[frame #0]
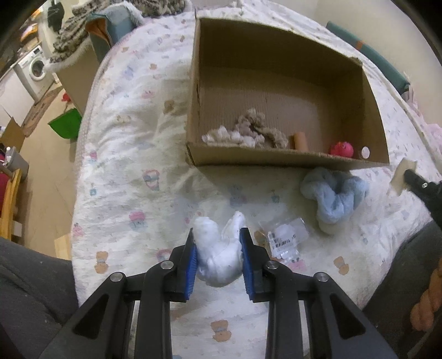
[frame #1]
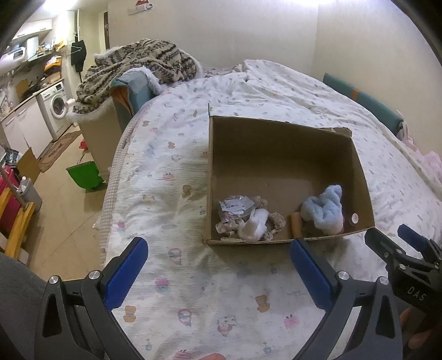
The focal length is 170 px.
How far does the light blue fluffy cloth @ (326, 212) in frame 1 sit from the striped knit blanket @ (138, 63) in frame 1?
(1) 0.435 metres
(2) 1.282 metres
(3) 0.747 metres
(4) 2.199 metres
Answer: 3
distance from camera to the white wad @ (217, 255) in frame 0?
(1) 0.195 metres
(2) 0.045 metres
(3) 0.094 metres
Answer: 3
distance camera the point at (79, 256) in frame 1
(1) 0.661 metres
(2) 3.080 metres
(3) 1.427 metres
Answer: 1
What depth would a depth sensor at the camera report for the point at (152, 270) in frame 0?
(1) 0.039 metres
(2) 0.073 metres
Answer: 2
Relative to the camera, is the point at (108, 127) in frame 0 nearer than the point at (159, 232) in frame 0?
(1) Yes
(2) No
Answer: 2
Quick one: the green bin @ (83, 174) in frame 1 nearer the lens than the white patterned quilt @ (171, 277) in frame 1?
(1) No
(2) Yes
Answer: 1
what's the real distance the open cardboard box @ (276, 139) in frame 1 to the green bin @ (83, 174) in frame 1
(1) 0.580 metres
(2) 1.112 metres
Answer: 2
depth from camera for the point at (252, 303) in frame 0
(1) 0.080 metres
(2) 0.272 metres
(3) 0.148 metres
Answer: 3
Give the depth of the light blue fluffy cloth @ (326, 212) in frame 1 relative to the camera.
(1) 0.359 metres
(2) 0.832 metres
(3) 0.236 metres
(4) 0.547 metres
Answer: 3
